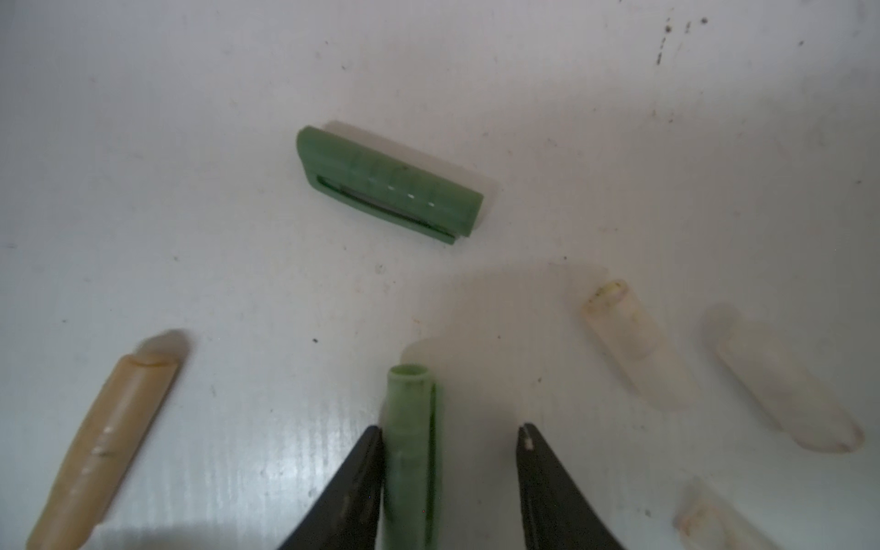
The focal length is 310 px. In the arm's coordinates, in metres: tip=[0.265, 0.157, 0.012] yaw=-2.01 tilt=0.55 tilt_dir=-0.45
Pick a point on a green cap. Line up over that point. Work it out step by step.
Green cap: at (410, 429)
Where the gripper would land: (447, 437)
Error right in the image ≈ -0.010 m
Error up in the image ≈ 0.007 m
Image right, in the arm's axes = (cos(yaw), sin(yaw)) = (cos(-2.01), sin(-2.01)) = (-0.425, -0.905)
Image up, in the arm's axes = (-sin(yaw), cos(yaw)) = (0.905, -0.425)
Move = error right × image right + error up × image up = -0.010 × (-0.425, -0.905) + 0.007 × (0.905, -0.425) = (0.011, 0.006) m
Goal = tip + move = (0.265, 0.157) + (0.011, 0.006) = (0.276, 0.163) m
Length of the move = √(0.011² + 0.006²) = 0.013 m
Already lined up (within 0.02 m)? 0.013 < 0.02, so yes
